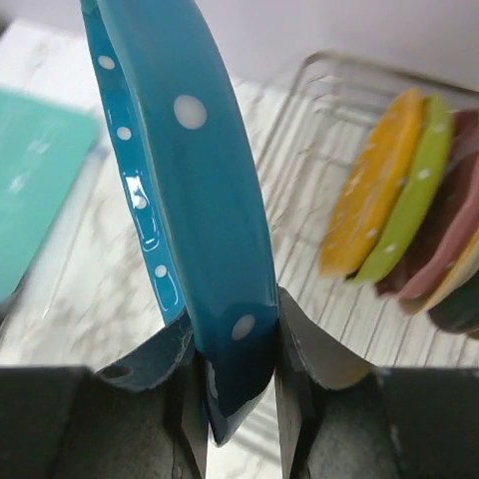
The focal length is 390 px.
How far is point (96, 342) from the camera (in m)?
0.504
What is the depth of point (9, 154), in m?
0.595
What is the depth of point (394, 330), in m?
0.446
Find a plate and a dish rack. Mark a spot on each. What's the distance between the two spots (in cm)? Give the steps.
Plate: pixel (371, 190), depth ≈ 33.4 cm
Dish rack: pixel (340, 94), depth ≈ 50.9 cm
Offset across the image ≈ 14.9 cm
Depth offset = 50.9 - 33.4 = 17.5 cm
Total distance = √(offset across the image² + depth offset²) = √(14.9² + 17.5²) = 23.0 cm
